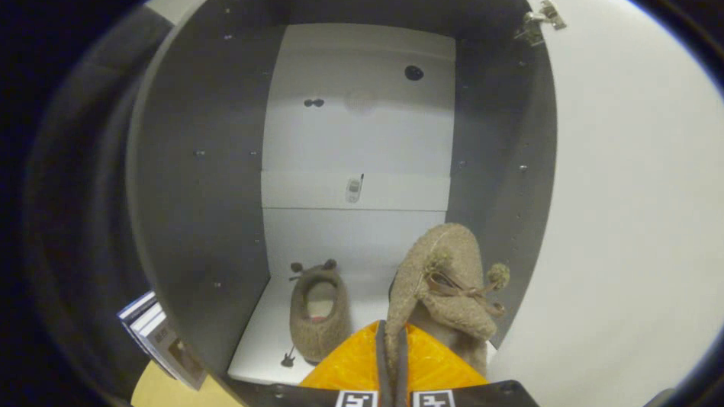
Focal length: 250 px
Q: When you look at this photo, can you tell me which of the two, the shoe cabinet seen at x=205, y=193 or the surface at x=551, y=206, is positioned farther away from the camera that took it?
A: The shoe cabinet seen at x=205, y=193
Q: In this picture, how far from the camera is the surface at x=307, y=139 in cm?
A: Approximately 42.6 cm
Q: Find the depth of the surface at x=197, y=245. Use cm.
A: Approximately 20.8 cm
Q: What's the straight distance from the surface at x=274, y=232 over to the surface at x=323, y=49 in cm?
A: Approximately 41.3 cm
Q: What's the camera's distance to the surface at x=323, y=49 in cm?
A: Approximately 38.9 cm
